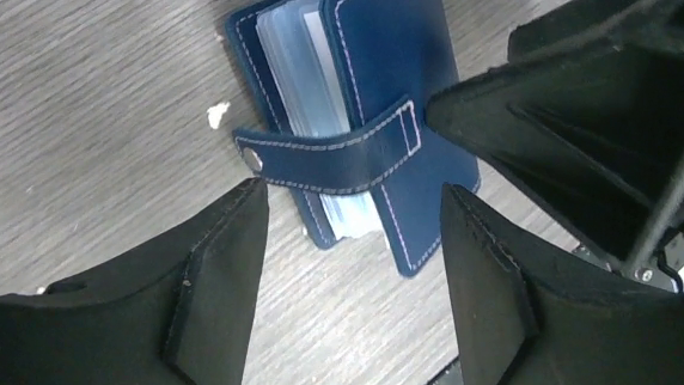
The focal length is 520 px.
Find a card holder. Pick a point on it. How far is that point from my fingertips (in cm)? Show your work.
Where the fingertips would meet: at (349, 191), depth ≈ 14.9 cm
Card holder: at (391, 162), depth ≈ 16.8 cm
Ahead = object depth − fingertip depth = 16.8 − 14.9 = 1.9 cm
Right of the fingertips ≈ 1.3 cm
Down from the fingertips ≈ -0.7 cm
Straight-line distance = √(ahead² + right² + down²) = √(1.9² + 1.3² + (-0.7)²) = 2.4 cm
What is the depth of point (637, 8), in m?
0.112
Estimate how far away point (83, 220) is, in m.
0.173
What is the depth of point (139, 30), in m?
0.165
